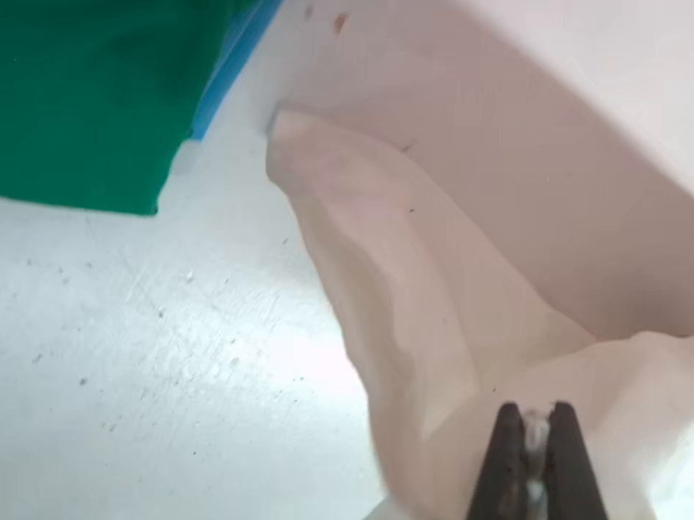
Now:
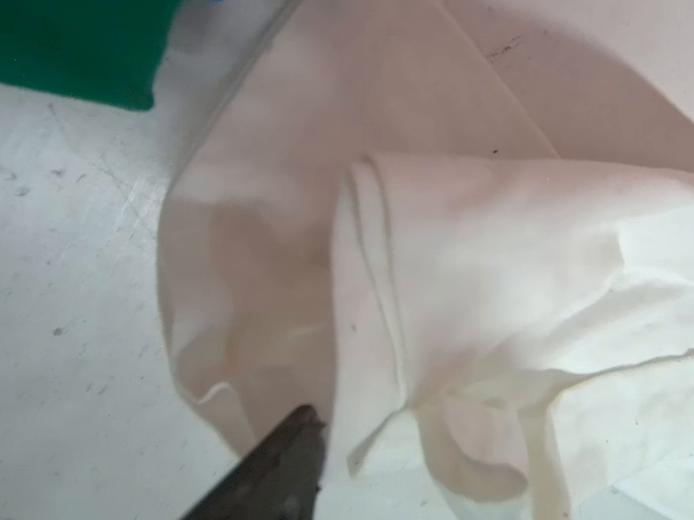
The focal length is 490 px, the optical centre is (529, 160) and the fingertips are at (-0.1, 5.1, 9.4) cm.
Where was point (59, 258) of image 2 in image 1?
[86, 325]
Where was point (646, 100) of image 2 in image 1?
[525, 166]
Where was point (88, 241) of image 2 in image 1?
[107, 312]
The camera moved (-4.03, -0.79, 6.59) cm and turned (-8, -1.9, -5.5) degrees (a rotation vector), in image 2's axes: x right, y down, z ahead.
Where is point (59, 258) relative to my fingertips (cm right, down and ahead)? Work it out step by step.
Match in image 1: (86, 325)
Lens distortion: small
Without the rotation = (86, 325) rotated by (8, 1.9, 5.5) degrees = (117, 209)
Shift in x = 117 - 59 = 58 px
Pixels from centre = 117 - 529 = -412 px
Depth = (focal length * move right - pixels from centre * move ahead) / shift = (490 * (-4.03) - (-412) * 6.59) / 58 = (-1974.7 - (-2715.08)) / 58 = 740.38 / 58 = 12.8 cm
Right of the camera ~ -12.3 cm
Down from the camera ~ 2.4 cm
From the fingertips = (right, down, depth) - fingertips = (-12.3, 2.4, 12.8) - (-0.1, 5.1, 9.4) = (-12.2, -2.7, 3.4) cm
Would closing now pinch that exact spot? no
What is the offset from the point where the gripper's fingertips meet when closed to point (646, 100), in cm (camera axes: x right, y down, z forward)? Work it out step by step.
Match in image 1: (525, 166)
Lens distortion: small
Without the rotation = (525, 166) rotated by (8, 1.9, 5.5) degrees = (544, 98)
Shift in x = 544 - 646 = -102 px
Pixels from centre = 544 - 529 = 15 px
Depth = (focal length * move right - pixels from centre * move ahead) / shift = (490 * (-4.03) - 15 * 6.59) / (-102) = (-1974.7 - 98.85) / (-102) = -2073.55 / (-102) = 20.3 cm
Right of the camera ~ 4.8 cm
Down from the camera ~ -2.3 cm
From the fingertips = (right, down, depth) - fingertips = (4.8, -2.3, 20.3) - (-0.1, 5.1, 9.4) = (4.9, -7.4, 10.9) cm
Would closing now pinch that exact spot? no
